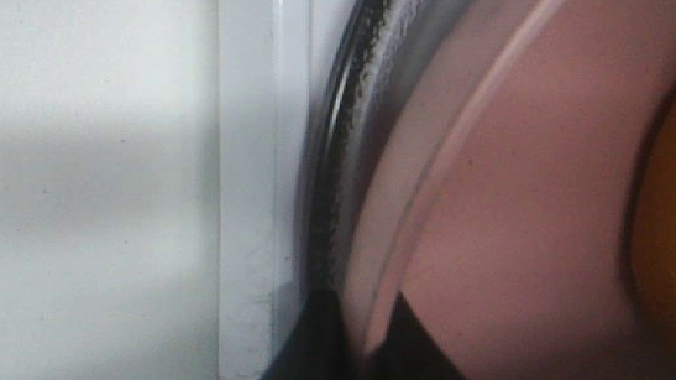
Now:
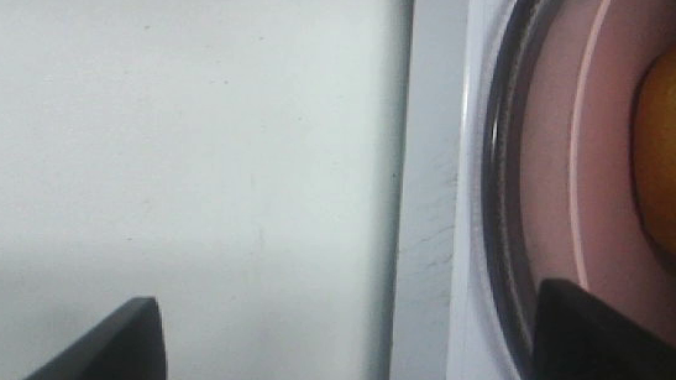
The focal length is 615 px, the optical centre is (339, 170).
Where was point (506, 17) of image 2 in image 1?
[348, 20]
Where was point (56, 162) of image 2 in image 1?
out of view
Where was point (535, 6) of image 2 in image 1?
[393, 1]
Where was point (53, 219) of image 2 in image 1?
out of view
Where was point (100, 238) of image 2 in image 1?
out of view
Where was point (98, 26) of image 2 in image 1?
out of view
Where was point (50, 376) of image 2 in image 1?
on the gripper
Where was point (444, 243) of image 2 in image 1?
out of view
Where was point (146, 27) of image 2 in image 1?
out of view
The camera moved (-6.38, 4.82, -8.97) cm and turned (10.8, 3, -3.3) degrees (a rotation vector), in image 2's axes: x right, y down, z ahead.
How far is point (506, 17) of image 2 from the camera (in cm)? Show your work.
Same point in image 1: (348, 20)
Lens distortion: small
Without the rotation = (348, 20) rotated by (-10.8, -3, 3.3) degrees = (321, 139)
Disparity in x = 321 - 506 = -185 px
Pixels from centre = 321 - 339 = -18 px
Depth = (focal length × move right - pixels from centre × move ahead) / disparity = (615 × (-6.38) - (-18) × (-8.97)) / (-185) = (-3923.7 - 161.46) / (-185) = -4085.16 / (-185) = 22.1 cm
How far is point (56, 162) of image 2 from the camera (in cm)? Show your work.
Same point in image 1: out of view, so can't triangulate
Depth ≈ 17.6 cm
